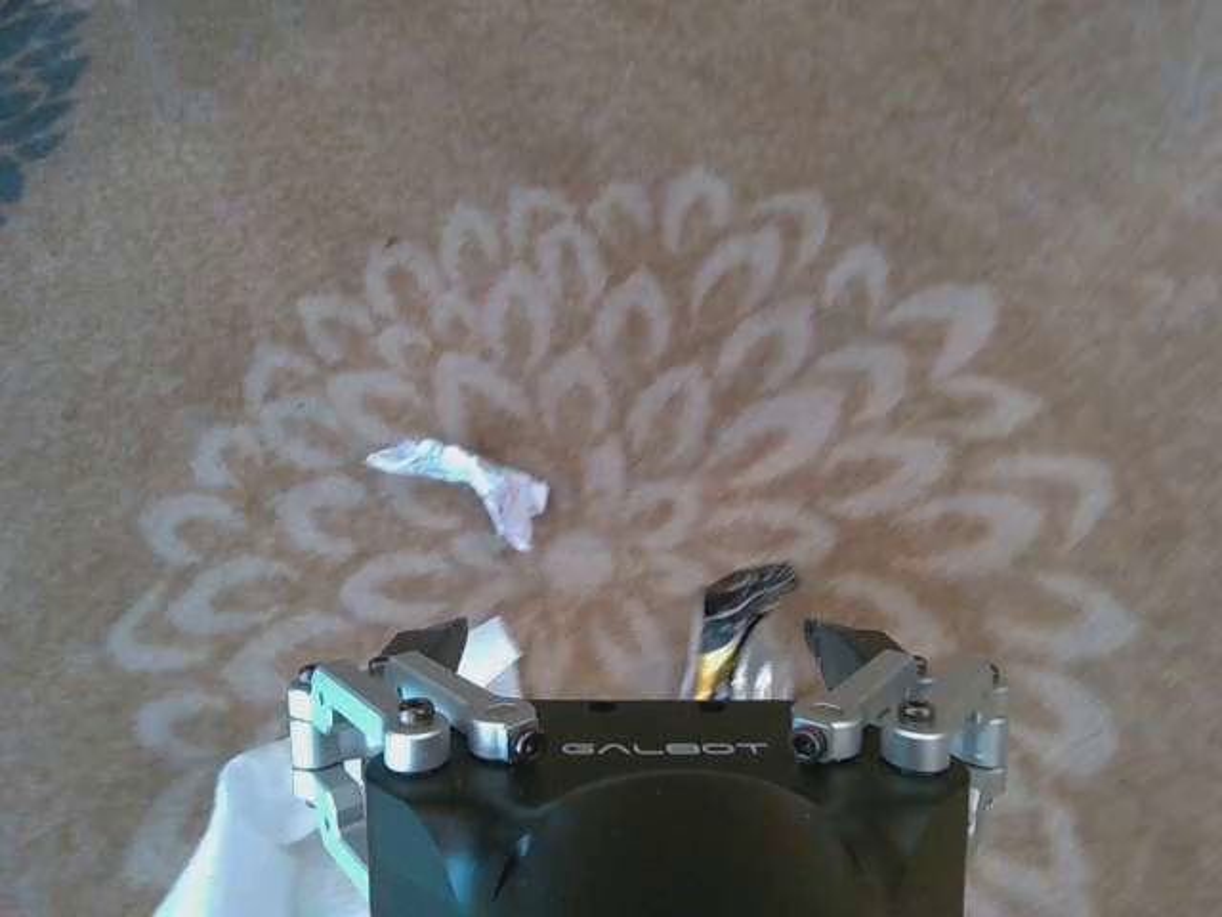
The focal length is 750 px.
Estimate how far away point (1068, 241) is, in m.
0.364
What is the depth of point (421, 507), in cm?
36.4
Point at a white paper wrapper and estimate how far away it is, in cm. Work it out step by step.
Position in the image: (516, 497)
Endpoints: (400, 442), (533, 517)
Apparent size = √((533 − 400)² + (517 − 442)²) = 153 px
Physical size ≈ 7.3 cm
Distance = focal length × physical size / apparent size = 750 × 7.3 / 153 = 35.8 cm
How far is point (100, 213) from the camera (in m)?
0.470
